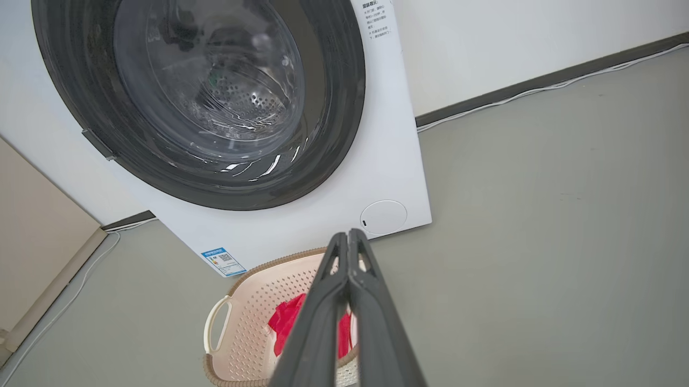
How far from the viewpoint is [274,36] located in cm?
41.4

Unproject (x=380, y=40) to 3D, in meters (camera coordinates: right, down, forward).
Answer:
(0.056, -0.232, 0.399)

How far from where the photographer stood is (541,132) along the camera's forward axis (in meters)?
0.80

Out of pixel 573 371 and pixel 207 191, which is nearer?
pixel 573 371

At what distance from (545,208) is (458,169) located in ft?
0.82

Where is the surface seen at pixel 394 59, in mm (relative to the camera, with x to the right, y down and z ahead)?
(81, -211, 416)

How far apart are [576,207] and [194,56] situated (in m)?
0.82

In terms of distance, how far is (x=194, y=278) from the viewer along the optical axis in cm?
85.1

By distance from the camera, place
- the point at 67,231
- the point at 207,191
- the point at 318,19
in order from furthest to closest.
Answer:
the point at 67,231
the point at 207,191
the point at 318,19

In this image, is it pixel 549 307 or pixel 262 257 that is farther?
pixel 262 257

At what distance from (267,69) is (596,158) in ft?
2.64

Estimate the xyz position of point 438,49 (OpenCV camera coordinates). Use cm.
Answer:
(30.7, -46.5, 84.9)

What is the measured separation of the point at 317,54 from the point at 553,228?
58.5cm

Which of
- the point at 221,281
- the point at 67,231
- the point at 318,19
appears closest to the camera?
the point at 318,19

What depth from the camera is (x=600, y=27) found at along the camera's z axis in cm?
81.0

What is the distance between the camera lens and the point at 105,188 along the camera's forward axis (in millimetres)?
1244

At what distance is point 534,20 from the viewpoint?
796 millimetres

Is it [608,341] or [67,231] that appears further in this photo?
[67,231]

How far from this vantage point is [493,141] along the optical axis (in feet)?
2.76

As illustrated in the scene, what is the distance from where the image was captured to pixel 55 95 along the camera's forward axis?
421 millimetres

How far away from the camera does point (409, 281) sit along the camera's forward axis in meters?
0.58

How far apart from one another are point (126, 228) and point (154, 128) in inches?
48.00

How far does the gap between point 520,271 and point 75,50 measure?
849mm
